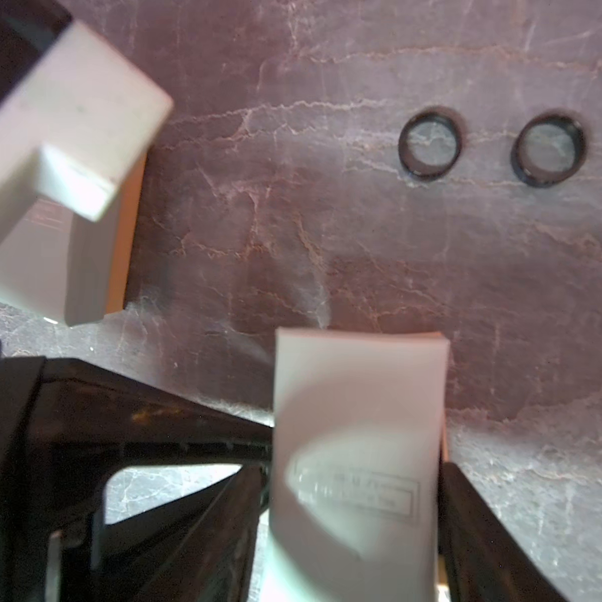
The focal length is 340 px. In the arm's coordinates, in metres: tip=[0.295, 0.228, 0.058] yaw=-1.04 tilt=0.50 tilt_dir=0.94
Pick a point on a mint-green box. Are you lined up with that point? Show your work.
Mint-green box: at (357, 468)
Where the gripper would land: (343, 487)
Gap right in the image ≈ 0.004 m
Gap up in the image ≈ 0.007 m
Image right, in the arm's axes = (cos(yaw), sin(yaw)) = (cos(-1.04), sin(-1.04)) = (0.506, -0.862)
Image up, in the arm's axes = (-sin(yaw), cos(yaw)) = (0.862, 0.506)
Move = gap right · image right + gap up · image up = 0.004 · (0.506, -0.862) + 0.007 · (0.862, 0.506) = (0.008, 0.000) m
Goal = tip + move = (0.295, 0.228) + (0.008, 0.000) = (0.303, 0.228) m
Length of the move = √(0.008² + 0.000²) = 0.008 m
Lined up (within 0.02 m)? 0.008 < 0.02, so yes
